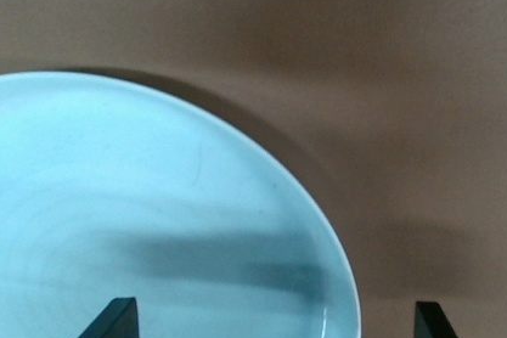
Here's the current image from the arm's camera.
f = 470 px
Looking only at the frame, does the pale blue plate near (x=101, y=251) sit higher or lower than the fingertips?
Higher

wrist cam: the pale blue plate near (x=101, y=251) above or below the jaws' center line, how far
Up: 1.8 centimeters

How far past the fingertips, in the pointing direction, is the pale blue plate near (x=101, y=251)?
~1.3 centimeters

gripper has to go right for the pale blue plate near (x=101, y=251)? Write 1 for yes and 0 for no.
0

